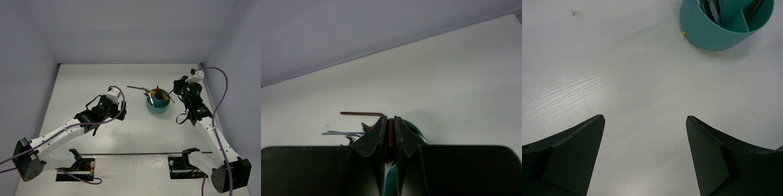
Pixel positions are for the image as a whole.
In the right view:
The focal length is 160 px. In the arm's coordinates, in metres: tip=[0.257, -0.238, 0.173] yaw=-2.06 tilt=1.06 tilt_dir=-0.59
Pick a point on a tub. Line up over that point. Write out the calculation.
Tub: pixel (713, 37)
Going straight down, the gripper lands at: (633, 123)
Offset right in the image ≈ 0.131 m
Offset up in the image ≈ 0.148 m
Image right, in the arm's axes = (cos(yaw), sin(yaw)) = (cos(-2.06), sin(-2.06)) = (-0.470, -0.883)
Image up, in the arm's axes = (-sin(yaw), cos(yaw)) = (0.883, -0.470)
Move = offset right × image right + offset up × image up = 0.131 × (-0.470, -0.883) + 0.148 × (0.883, -0.470) = (0.069, -0.185) m
Goal = tip + move = (0.257, -0.238) + (0.069, -0.185) = (0.326, -0.423) m
Length of the move = √(0.069² + (-0.185)²) = 0.197 m
Lined up before moving (within 0.02 m)? 0.197 ≥ 0.02, so no
